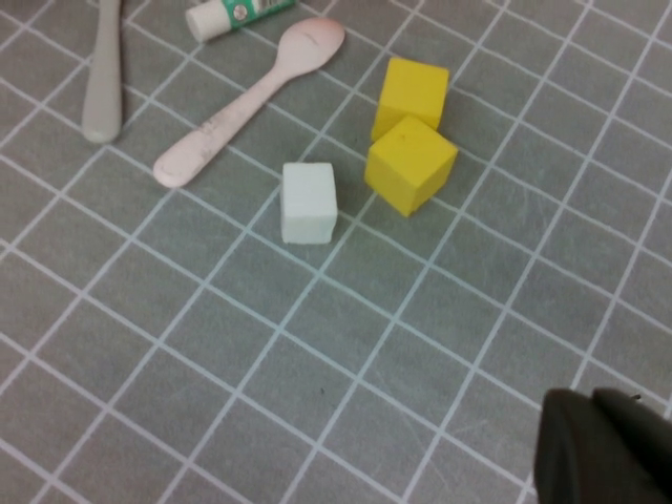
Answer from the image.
How much distance separates the camera from the white cube located at (308, 201) (inches)? About 13.1 inches from the camera.
the depth at pixel (145, 420) (inches)? The depth is 12.6 inches.
Work out how far pixel (453, 348) is from the camera's viewpoint. Use inches. Estimated at 13.7 inches.
how far away is pixel (111, 440) from the camera in this shot
Use inches. It's roughly 12.4 inches from the lens.
From the camera, how far is pixel (670, 67) (inches)? 17.5 inches from the camera.
Relative to the camera, is pixel (550, 444) farther off than pixel (536, 51)? True or false? false
